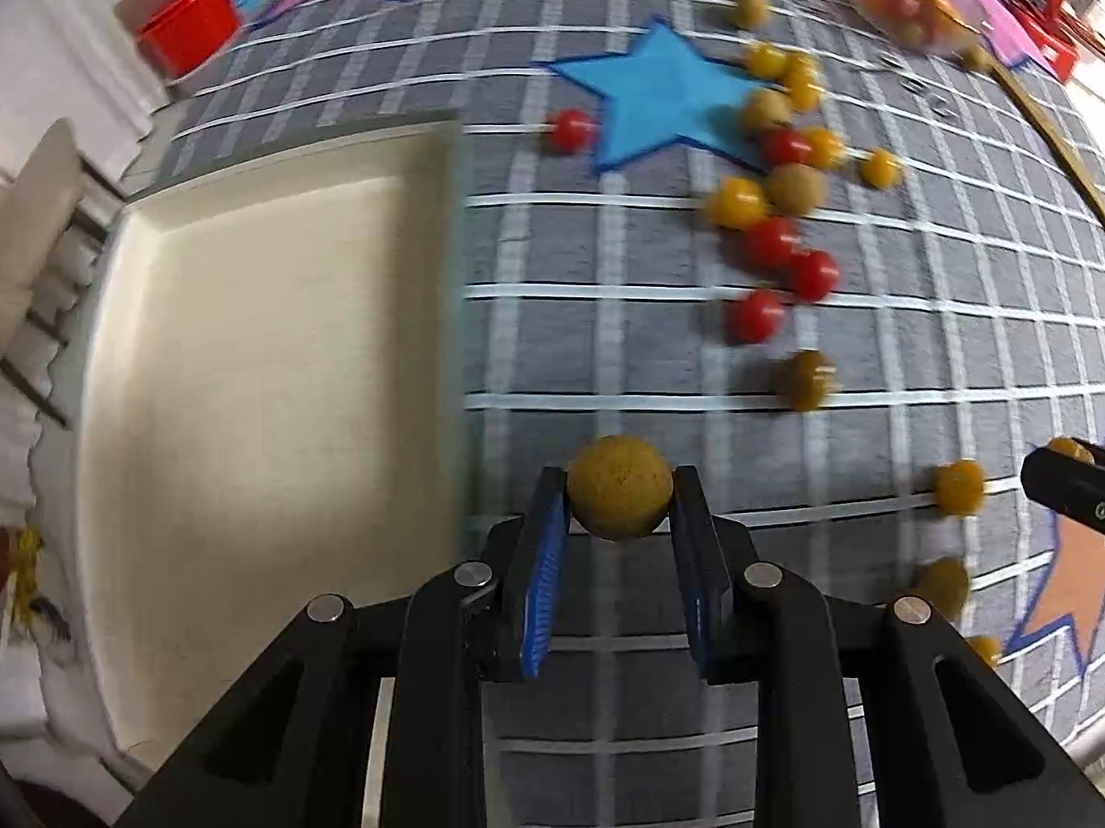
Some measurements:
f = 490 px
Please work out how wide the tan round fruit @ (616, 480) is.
~25 millimetres
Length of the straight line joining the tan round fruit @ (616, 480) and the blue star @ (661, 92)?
~201 millimetres
